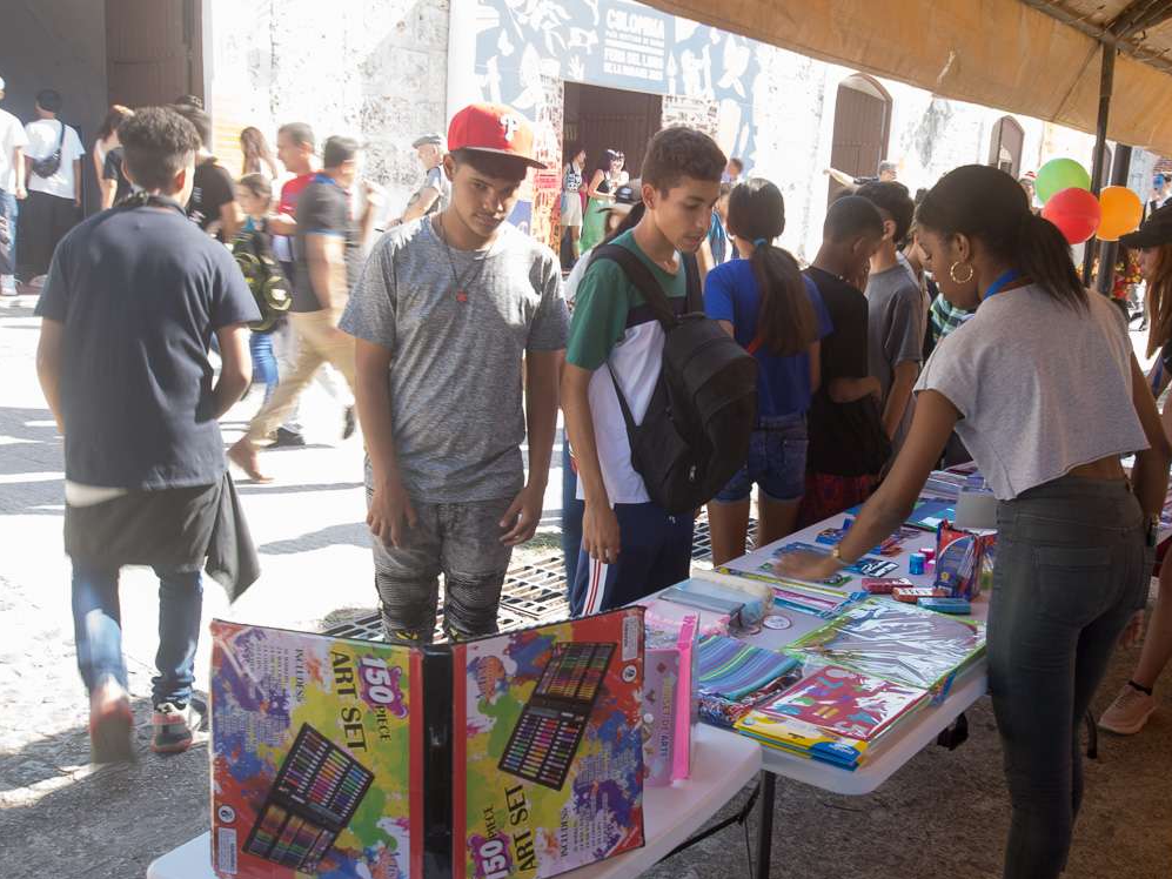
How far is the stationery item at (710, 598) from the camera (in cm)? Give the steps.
Edges: (662, 592), (759, 624)
True span ≈ 21.6 cm
Span in the image = √((759 - 662)² + (624 - 592)²) = 102 px
Focal length ≈ 1130 px
Depth = focal length × true span / span in the image = 1130 × 21.6 / 102 = 239.3 cm
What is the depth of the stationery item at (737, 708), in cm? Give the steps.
Edges: (696, 707), (800, 679)
True span ≈ 18.3 cm
Span in the image = √((800 - 696)² + (707 - 679)²) = 108 px
Depth = focal length × true span / span in the image = 1130 × 18.3 / 108 = 191.5 cm
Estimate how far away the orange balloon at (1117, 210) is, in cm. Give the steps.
Edges: (1116, 185), (1116, 242)
True span ≈ 30.5 cm
Span in the image = 242 - 185 = 57 px
Depth = focal length × true span / span in the image = 1130 × 30.5 / 57 = 604.6 cm
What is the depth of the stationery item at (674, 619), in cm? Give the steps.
Edges: (644, 617), (727, 620)
True span ≈ 16.8 cm
Span in the image = √((727 - 644)² + (620 - 617)²) = 83 px
Depth = focal length × true span / span in the image = 1130 × 16.8 / 83 = 228.7 cm
